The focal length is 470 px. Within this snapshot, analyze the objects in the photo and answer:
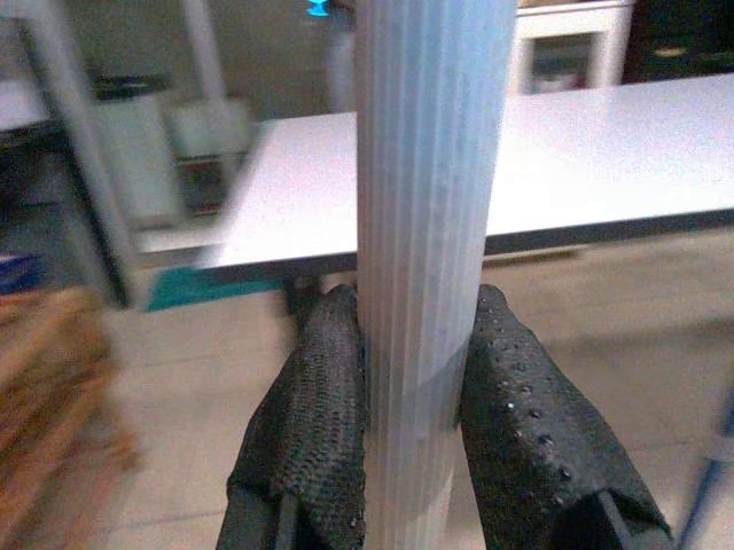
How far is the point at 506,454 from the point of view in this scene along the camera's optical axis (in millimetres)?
60

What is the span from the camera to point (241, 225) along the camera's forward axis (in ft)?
1.478

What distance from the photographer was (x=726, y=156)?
50.0 centimetres

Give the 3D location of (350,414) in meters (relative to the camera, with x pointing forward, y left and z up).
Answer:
(0.066, 0.002, -0.020)

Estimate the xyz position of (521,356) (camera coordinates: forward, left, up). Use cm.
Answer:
(6.7, -2.2, -1.2)

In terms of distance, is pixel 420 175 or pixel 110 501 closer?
pixel 420 175

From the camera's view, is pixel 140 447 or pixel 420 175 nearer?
pixel 420 175

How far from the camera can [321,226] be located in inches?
16.81

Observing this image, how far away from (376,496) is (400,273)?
0.055 m

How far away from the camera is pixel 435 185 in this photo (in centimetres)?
6.4

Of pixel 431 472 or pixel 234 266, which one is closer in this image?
pixel 431 472

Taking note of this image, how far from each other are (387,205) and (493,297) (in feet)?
0.113

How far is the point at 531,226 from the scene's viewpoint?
38.0 centimetres

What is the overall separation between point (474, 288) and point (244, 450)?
42 millimetres

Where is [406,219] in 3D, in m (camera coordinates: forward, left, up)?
(0.067, -0.006, 0.008)

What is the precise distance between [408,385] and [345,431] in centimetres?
1.9

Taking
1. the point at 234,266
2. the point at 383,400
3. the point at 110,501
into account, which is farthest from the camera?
the point at 110,501

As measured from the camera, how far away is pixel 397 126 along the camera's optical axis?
2.46 inches

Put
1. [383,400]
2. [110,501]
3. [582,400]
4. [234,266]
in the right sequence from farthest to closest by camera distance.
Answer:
[110,501], [234,266], [383,400], [582,400]

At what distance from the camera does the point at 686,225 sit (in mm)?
383

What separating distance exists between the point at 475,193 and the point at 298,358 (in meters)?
0.039

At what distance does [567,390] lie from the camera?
6.2 cm
